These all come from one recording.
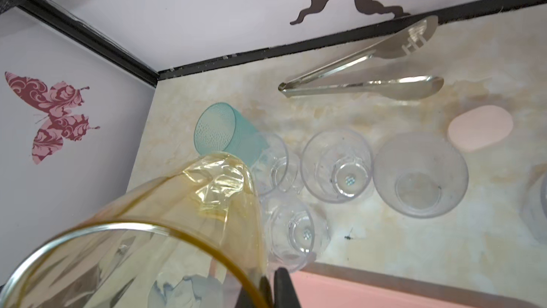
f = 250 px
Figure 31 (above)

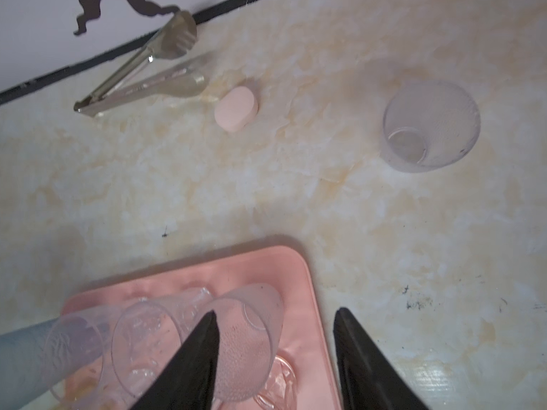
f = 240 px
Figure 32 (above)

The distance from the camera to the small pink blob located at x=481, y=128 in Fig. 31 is 27.8cm.
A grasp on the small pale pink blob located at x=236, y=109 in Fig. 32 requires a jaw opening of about 5.9cm.
